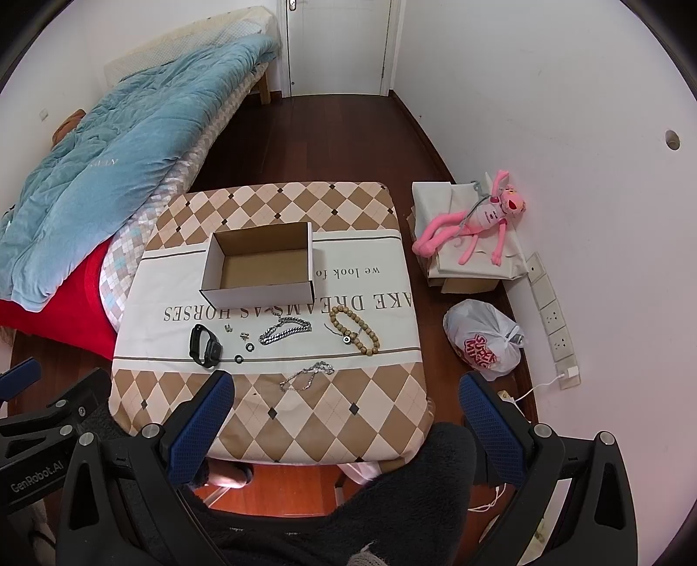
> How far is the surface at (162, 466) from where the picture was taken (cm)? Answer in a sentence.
The camera is separated from the surface at (162, 466) by 5.2 cm.
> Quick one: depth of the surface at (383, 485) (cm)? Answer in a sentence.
Along the camera's viewing axis, the surface at (383, 485) is 30.7 cm out.
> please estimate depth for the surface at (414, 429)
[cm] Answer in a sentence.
From the look of it, the surface at (414, 429) is 35.6 cm from the camera.
